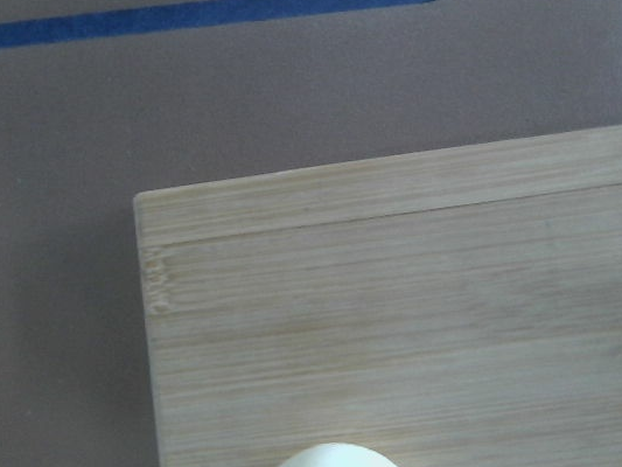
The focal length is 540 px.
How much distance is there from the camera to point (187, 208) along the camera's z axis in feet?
0.594

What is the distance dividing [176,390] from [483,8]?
0.174 metres

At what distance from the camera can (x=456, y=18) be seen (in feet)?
0.660

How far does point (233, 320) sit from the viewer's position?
0.177m

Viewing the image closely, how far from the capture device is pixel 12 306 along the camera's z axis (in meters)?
0.195

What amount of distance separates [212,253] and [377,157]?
69 mm

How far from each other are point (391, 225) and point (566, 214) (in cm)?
5.7

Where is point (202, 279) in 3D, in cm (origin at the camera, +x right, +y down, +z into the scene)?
(-3.6, 1.5, 17.8)

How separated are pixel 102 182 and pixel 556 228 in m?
0.159

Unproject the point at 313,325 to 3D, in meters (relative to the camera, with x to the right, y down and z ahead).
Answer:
(0.001, 0.030, 0.177)

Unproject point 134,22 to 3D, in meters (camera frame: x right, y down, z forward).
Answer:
(-0.067, -0.080, 0.203)

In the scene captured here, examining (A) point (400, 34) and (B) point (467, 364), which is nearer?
(B) point (467, 364)

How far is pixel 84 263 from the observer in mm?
196

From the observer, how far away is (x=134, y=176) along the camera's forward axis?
198 millimetres

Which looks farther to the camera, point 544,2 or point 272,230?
point 544,2

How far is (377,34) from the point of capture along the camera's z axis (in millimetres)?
201

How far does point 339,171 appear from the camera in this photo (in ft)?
0.596

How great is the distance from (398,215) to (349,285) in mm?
28

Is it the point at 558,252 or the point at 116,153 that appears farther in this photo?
the point at 116,153

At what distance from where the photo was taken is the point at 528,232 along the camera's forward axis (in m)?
0.178
